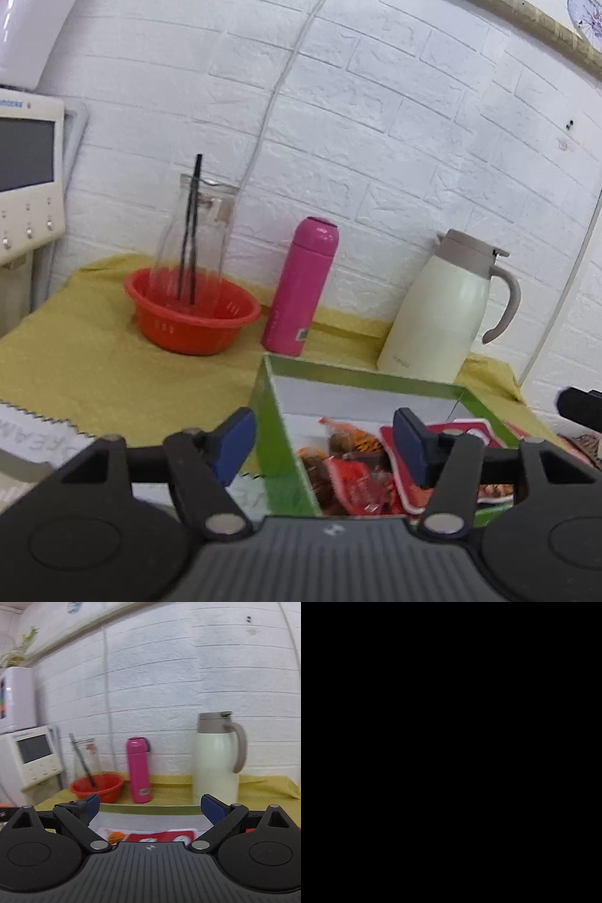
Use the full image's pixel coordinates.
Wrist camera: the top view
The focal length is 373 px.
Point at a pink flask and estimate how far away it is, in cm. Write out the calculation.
Position in the image: (301, 288)
Endpoints: (279, 279), (321, 293)
Size in the image = sqrt((321 - 279)^2 + (293 - 279)^2) = 44 px
True size ≈ 6.3 cm
Depth = focal length * true size / size in the image = 373 * 6.3 / 44 = 53.4 cm
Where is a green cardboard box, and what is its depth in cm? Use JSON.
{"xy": [275, 433], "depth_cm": 28.1}
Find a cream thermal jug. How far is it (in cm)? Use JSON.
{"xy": [445, 308], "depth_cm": 53.4}
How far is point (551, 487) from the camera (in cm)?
6.4
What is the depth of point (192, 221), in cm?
40.1
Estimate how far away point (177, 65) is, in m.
0.43
